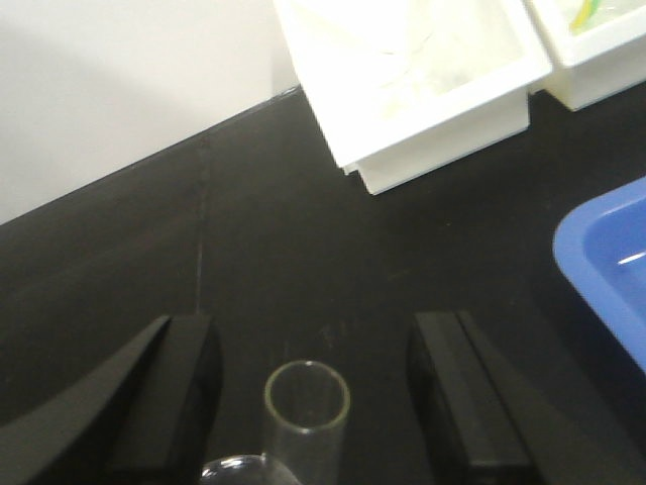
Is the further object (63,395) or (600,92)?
(600,92)

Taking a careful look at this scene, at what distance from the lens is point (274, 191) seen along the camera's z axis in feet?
1.512

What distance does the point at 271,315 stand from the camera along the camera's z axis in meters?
0.349

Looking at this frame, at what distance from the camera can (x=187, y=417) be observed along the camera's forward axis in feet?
0.279

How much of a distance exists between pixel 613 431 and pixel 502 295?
3.42 inches

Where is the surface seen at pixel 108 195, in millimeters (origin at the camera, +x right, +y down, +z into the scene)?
(-238, -33, 604)

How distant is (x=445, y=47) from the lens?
0.428 meters

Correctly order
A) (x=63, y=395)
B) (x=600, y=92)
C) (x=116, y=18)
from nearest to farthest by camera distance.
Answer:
(x=63, y=395) → (x=600, y=92) → (x=116, y=18)

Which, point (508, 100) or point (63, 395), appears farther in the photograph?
point (508, 100)

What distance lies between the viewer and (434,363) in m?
0.095

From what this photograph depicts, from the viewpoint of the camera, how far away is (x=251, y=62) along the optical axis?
583mm

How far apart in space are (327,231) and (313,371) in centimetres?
27.5

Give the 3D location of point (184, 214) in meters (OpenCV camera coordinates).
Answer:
(-0.122, -0.008, 0.498)

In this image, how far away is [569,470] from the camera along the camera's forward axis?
66 mm

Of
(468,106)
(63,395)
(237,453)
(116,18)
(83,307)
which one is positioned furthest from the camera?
(116,18)

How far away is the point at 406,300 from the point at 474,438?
235 mm

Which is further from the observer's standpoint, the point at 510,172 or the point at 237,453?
the point at 510,172

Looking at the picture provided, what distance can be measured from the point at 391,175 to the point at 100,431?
1.069ft

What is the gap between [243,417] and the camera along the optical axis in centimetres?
29.9

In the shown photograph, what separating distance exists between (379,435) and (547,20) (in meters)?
0.274

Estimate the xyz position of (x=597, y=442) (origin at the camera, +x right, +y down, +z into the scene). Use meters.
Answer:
(0.125, 0.094, 0.215)

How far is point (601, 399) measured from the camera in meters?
0.226

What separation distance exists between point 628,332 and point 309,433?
17.4 cm
